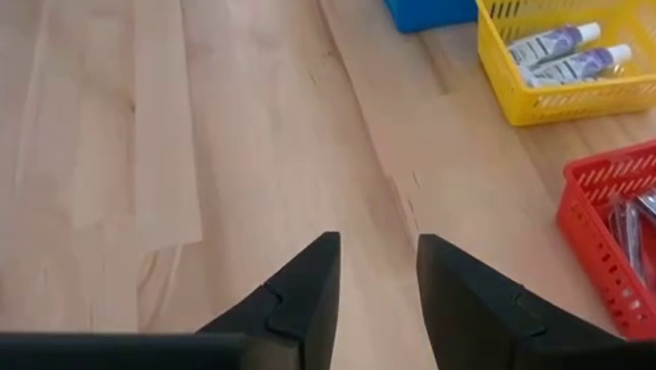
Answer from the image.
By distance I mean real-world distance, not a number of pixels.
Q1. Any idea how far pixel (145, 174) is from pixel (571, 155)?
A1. 0.329 metres

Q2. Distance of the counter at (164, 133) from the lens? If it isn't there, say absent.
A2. 0.354 metres

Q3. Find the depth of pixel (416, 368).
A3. 0.256 metres

